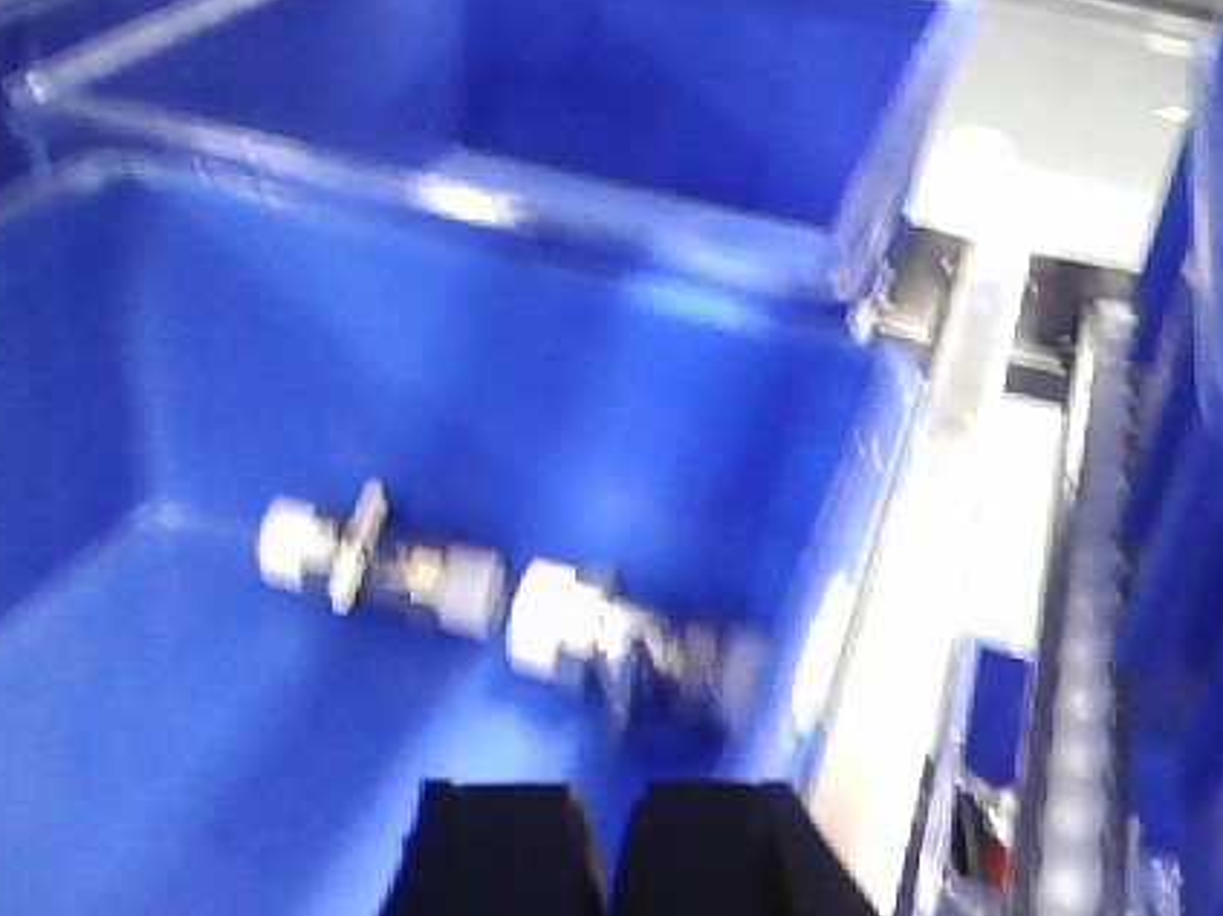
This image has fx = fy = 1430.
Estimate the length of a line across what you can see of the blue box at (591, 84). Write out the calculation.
Physical span ≈ 36.0 cm
Endpoints: (185, 5), (920, 149)
Apparent span = √((920 − 185)² + (149 − 5)²) = 749 px
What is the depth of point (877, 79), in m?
0.929
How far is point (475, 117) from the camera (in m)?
1.022
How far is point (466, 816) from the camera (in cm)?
11.2
